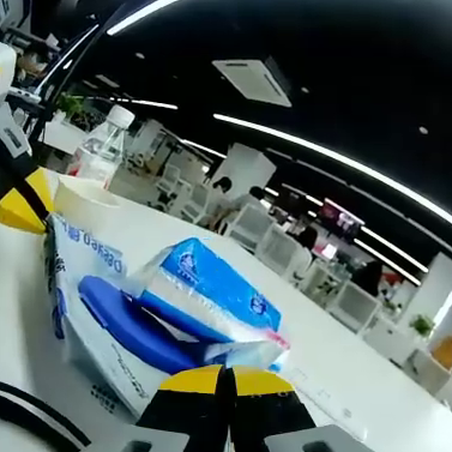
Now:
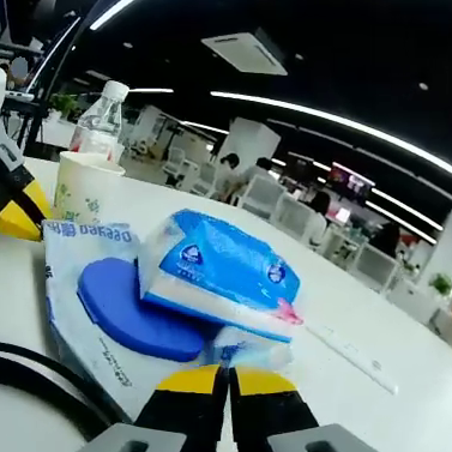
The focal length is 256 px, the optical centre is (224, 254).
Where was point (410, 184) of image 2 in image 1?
[400, 225]
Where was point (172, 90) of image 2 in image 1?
[176, 107]
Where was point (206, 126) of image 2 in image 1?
[205, 147]
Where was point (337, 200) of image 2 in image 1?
[325, 236]
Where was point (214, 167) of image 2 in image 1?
[206, 189]
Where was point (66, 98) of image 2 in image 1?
[72, 100]
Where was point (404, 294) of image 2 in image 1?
[383, 333]
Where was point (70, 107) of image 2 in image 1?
[74, 109]
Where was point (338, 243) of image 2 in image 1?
[322, 278]
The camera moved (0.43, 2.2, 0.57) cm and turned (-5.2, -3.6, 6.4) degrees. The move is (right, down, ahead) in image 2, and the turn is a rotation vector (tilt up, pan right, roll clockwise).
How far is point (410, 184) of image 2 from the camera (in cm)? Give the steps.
Match in image 1: (400, 225)
Lens distortion: too large to triangulate
Depth ≈ 420.9 cm
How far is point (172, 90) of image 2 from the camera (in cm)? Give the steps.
Match in image 1: (176, 107)
Lens distortion: too large to triangulate
Depth ≈ 454.2 cm
